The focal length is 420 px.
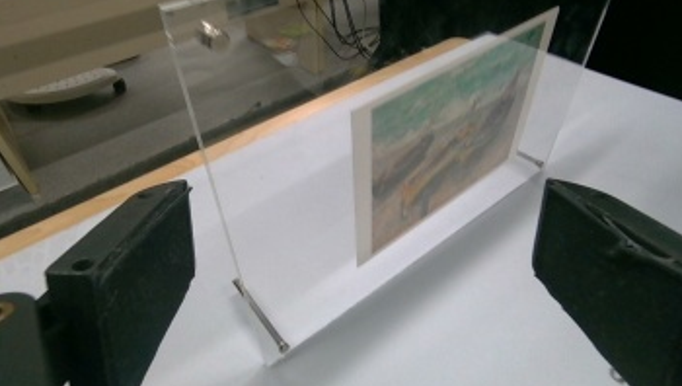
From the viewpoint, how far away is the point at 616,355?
7.8 centimetres

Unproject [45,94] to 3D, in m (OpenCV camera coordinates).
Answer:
(-1.110, -0.370, 1.500)

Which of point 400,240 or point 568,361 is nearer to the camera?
point 568,361

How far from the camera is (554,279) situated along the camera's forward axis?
94 mm

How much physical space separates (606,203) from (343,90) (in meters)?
0.16

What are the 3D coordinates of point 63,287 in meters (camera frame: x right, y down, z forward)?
(-0.041, 0.014, 0.060)

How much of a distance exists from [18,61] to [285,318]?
1.23 meters

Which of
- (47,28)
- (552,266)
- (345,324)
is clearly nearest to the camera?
(552,266)

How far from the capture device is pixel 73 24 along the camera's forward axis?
1.12 metres

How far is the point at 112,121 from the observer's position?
1.55m

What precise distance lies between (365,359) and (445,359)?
5.4cm

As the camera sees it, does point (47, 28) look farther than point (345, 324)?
Yes

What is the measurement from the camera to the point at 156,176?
442 millimetres

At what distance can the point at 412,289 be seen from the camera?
1.101ft

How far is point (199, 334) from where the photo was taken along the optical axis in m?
0.31

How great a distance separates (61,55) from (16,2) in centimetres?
16.8

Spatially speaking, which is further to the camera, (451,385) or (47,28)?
(47,28)

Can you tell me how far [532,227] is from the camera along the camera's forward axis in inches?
14.97

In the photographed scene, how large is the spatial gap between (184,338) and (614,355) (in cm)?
28.8

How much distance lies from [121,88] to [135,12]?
0.57m

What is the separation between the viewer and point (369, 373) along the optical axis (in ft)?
0.94

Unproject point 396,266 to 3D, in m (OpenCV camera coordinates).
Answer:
(0.045, 0.059, 0.349)

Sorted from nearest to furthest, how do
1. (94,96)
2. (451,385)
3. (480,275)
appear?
(451,385), (480,275), (94,96)
